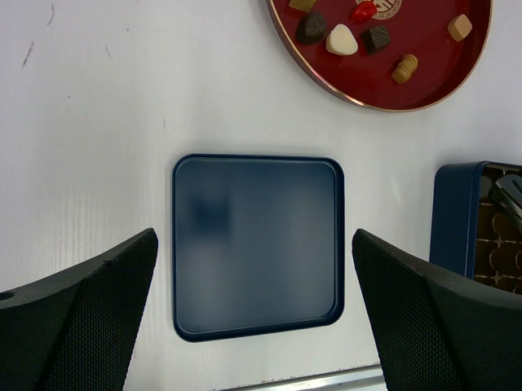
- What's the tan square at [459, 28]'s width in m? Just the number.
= 0.028
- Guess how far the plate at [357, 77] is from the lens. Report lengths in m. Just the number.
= 0.367
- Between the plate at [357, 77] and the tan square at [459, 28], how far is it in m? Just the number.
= 0.159
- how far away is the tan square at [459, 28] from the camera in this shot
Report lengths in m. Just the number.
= 0.396
